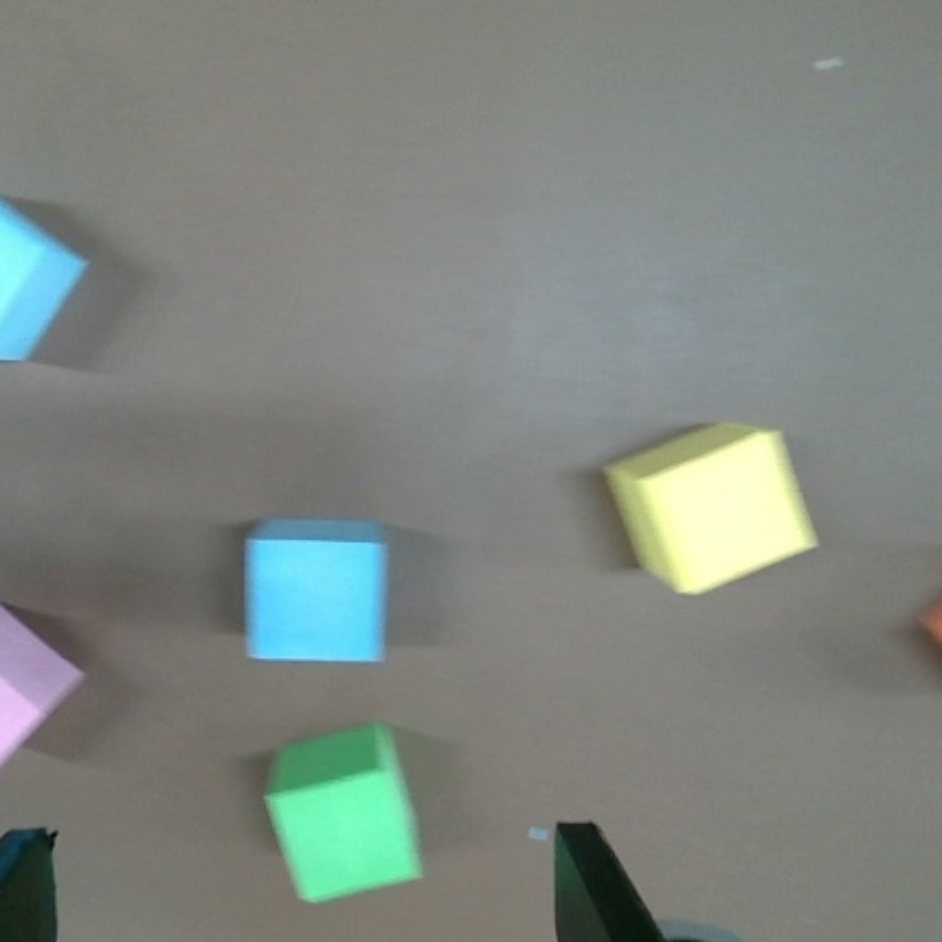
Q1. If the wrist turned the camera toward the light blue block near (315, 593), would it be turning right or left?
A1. left

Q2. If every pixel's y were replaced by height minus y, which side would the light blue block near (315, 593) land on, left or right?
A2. left

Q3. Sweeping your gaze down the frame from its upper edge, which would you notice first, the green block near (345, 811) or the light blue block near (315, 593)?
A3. the light blue block

